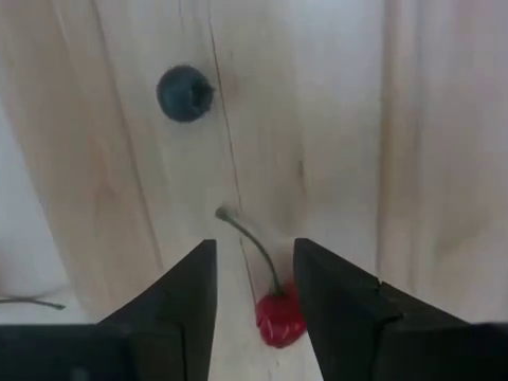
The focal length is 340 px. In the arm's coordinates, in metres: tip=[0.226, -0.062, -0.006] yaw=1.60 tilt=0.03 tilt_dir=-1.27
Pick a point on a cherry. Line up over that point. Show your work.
Cherry: at (278, 315)
Going straight down, the gripper lands at: (254, 235)
Error right in the image ~ 0.008 m
Error up in the image ~ -0.024 m
Image right, in the arm's axes = (cos(yaw), sin(yaw)) = (cos(1.60), sin(1.60)) = (-0.029, 1.000)
Image up, in the arm's axes = (-sin(yaw), cos(yaw)) = (-1.000, -0.029)
Move = error right * image right + error up * image up = 0.008 * (-0.029, 1.000) + (-0.024) * (-1.000, -0.029) = (0.024, 0.009) m
New position = tip + move = (0.226, -0.062) + (0.024, 0.009) = (0.250, -0.053) m
Distance to move = sqrt(0.024**2 + 0.009**2) = 0.026 m
Lined up already (within 0.02 m)? 0.026 >= 0.02, so no
